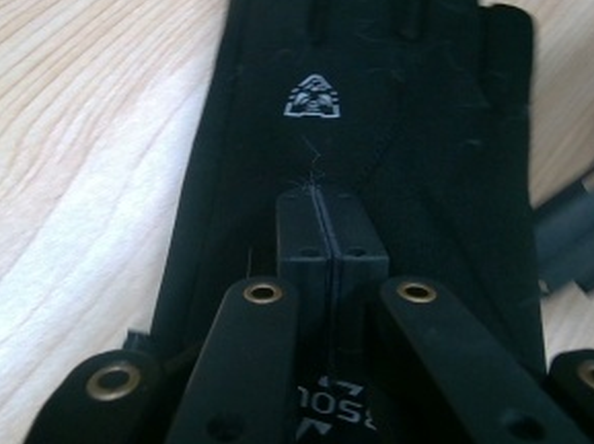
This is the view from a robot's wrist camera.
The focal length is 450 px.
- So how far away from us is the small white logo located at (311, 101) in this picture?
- 13 centimeters from the camera.
